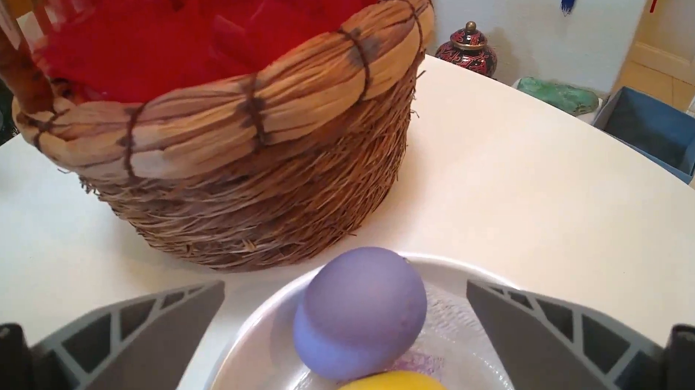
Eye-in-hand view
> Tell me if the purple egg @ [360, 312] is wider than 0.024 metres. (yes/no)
Yes
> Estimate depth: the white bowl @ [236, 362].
0.122 metres
